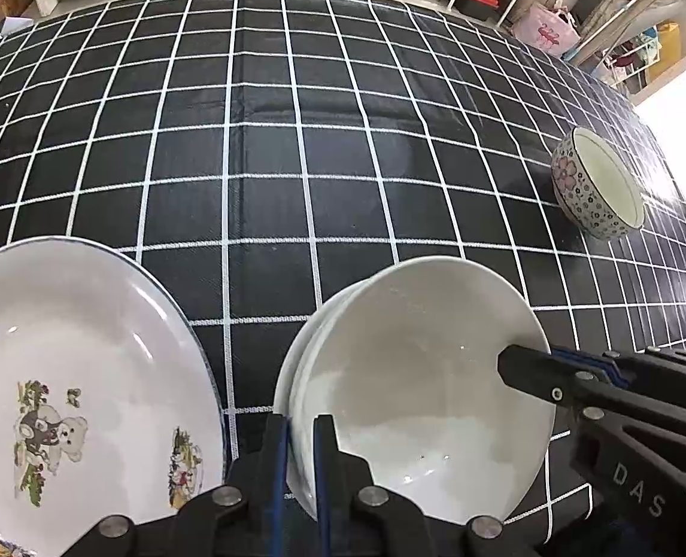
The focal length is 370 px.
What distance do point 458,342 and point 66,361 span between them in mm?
186

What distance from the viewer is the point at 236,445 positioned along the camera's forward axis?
0.537 ft

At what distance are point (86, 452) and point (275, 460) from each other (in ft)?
0.358

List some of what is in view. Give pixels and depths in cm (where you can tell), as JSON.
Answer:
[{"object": "pink bag", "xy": [547, 30]}, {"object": "white grid", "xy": [270, 166], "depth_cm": 22.8}, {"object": "floral bowl", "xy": [598, 184]}]

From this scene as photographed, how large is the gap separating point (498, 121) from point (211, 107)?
0.854 feet

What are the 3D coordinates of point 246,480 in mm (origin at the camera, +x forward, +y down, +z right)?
(80, 50, -24)

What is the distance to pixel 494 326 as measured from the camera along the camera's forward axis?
151mm

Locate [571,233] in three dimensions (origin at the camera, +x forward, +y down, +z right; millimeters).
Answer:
(287, -47, 209)

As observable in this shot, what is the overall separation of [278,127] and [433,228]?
12.7cm

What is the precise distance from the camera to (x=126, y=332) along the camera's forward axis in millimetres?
144

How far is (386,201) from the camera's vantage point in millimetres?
240

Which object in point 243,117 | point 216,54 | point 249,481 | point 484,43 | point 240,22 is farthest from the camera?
point 484,43

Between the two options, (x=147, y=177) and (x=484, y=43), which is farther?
(x=484, y=43)

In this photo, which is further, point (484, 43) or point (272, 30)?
point (484, 43)

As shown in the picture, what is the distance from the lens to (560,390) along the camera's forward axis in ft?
0.381

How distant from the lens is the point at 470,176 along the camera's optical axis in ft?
0.891

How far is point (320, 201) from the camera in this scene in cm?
22.7

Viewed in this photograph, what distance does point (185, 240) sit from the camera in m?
0.196
